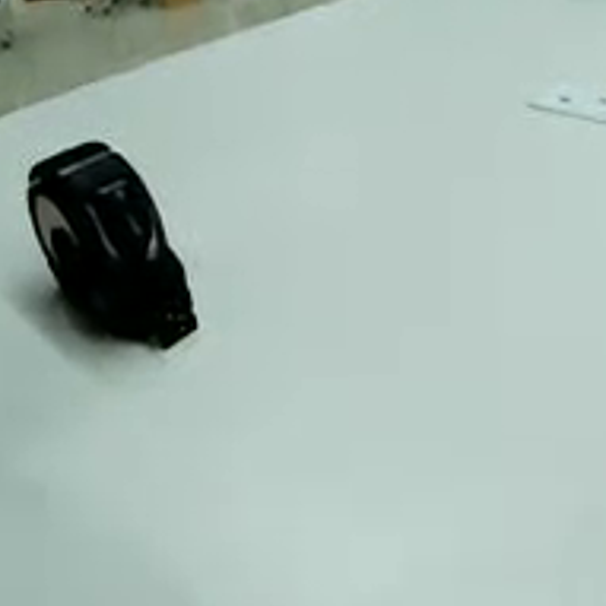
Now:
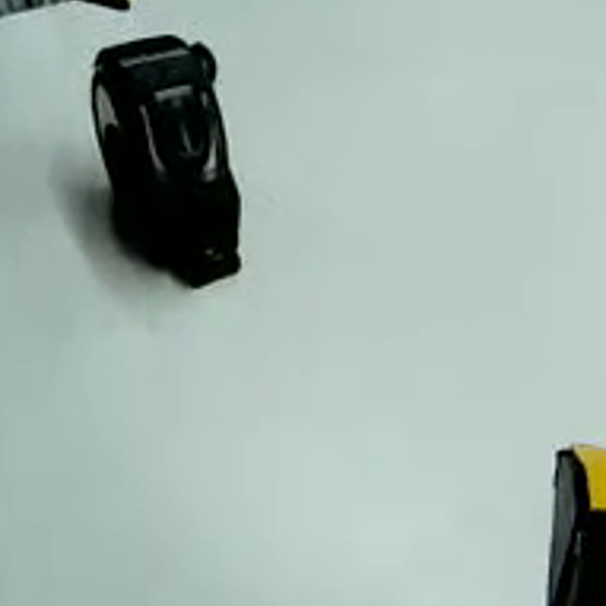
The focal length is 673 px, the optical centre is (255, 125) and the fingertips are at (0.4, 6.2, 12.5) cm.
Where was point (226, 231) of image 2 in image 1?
[179, 297]
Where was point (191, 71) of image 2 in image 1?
[119, 168]
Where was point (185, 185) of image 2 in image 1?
[137, 265]
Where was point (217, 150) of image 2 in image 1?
[156, 230]
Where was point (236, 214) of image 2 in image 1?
[183, 280]
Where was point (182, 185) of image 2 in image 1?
[134, 265]
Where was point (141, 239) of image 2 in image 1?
[107, 319]
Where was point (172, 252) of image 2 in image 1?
[138, 323]
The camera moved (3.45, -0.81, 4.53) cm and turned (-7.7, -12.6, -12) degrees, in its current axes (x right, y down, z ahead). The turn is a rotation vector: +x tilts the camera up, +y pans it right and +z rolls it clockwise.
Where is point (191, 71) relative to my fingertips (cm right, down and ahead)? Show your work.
Match in image 1: (119, 168)
Lens distortion: small
Without the rotation = (119, 168) rotated by (7.7, 12.6, 12) degrees = (271, 64)
Disparity in x = 271 − 191 = 80 px
Pixels from centre = 271 − 255 = 16 px
Depth = (focal length × move right − pixels from centre × move ahead) ÷ disparity = (673 × 3.45 − 16 × 4.53) ÷ 80 = (2321.85 − 72.48) ÷ 80 = 2249.37 ÷ 80 = 28.1 cm
Right of the camera = (x − centre x) × depth ÷ focal length = (191 − 255) × 28.1 ÷ 673 = -2.7 cm
Down from the camera = (y − centre y) × depth ÷ focal length = (71 − 125) × 28.1 ÷ 673 = -2.3 cm
Offset = (right, down, depth) − fingertips = (-2.7, -2.3, 28.1) − (0.4, 6.2, 12.5) = (-3.1, -8.5, 15.6) cm
If I closed now, would that point be between the fingertips? no
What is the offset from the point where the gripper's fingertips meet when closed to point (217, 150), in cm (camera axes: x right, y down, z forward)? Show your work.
Match in image 1: (156, 230)
Lens distortion: small
Without the rotation = (156, 230) rotated by (7.7, 12.6, 12) degrees = (294, 131)
Disparity in x = 294 − 217 = 77 px
Pixels from centre = 294 − 255 = 39 px
Depth = (focal length × move right − pixels from centre × move ahead) ÷ disparity = (673 × 3.45 − 39 × 4.53) ÷ 77 = (2321.85 − 176.67) ÷ 77 = 2145.18 ÷ 77 = 27.9 cm
Right of the camera = (x − centre x) × depth ÷ focal length = (217 − 255) × 27.9 ÷ 673 = -1.6 cm
Down from the camera = (y − centre y) × depth ÷ focal length = (150 − 125) × 27.9 ÷ 673 = 1.0 cm
Offset = (right, down, depth) − fingertips = (-1.6, 1.0, 27.9) − (0.4, 6.2, 12.5) = (-2.0, -5.2, 15.4) cm
If I closed now, would that point be between the fingertips? no
